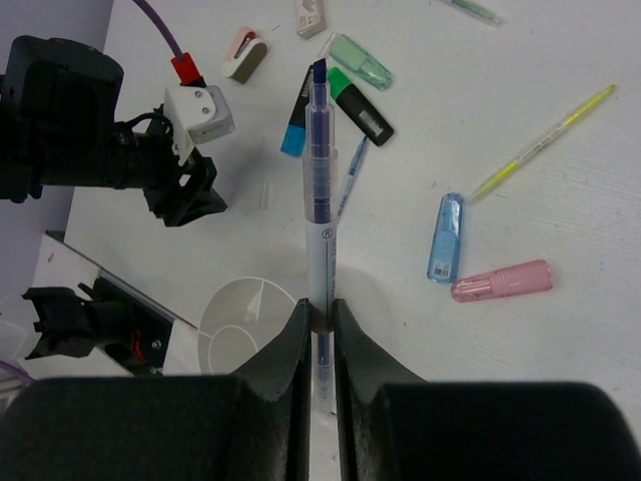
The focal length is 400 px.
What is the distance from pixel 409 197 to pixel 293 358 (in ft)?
1.098

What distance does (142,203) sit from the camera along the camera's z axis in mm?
614

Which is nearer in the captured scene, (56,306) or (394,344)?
(394,344)

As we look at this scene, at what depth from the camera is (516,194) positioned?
35.2 cm

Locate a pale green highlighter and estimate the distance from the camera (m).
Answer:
[363, 62], 0.418 m

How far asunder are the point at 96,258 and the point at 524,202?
66.0 centimetres

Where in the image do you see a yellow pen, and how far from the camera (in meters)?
(546, 140), 0.338 meters

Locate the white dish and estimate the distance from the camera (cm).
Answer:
[215,316], 42.5 cm

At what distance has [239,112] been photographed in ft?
1.697

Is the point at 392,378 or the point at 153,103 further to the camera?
the point at 153,103

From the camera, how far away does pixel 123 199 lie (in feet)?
2.094

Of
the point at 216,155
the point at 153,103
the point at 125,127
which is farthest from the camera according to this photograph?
the point at 153,103

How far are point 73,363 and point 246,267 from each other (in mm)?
433

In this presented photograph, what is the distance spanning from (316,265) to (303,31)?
1.360 feet

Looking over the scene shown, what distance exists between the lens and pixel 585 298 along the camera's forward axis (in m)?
0.324

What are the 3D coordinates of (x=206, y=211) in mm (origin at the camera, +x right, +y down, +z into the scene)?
(-142, -40, 459)

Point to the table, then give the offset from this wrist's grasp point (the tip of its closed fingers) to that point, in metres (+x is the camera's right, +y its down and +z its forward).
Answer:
(581,200), offset (0.213, -0.056, 0.177)

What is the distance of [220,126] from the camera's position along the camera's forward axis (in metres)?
0.360

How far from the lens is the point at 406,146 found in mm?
404

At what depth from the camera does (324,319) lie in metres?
0.139

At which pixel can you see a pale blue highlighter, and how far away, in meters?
(445, 238), 0.370 meters

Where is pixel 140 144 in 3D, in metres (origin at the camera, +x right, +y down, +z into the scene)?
(-0.176, -0.096, 0.367)

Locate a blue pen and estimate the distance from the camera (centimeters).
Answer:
(318, 190), 11.4 centimeters
